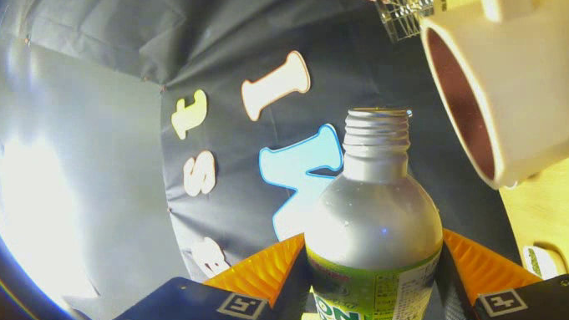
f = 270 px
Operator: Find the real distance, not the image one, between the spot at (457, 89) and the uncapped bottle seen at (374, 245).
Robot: 8.4 cm.
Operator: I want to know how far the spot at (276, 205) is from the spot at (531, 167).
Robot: 75.3 cm.
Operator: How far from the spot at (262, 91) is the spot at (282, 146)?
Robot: 23.3 cm.
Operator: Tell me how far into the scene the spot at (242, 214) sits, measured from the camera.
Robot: 88.2 cm.
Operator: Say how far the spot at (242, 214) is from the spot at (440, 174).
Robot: 61.7 cm.
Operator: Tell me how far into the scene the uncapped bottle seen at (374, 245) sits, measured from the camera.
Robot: 9.3 cm.
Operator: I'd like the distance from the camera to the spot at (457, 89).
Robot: 9.8 cm.
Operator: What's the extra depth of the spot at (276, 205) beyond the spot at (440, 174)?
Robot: 27.2 cm.
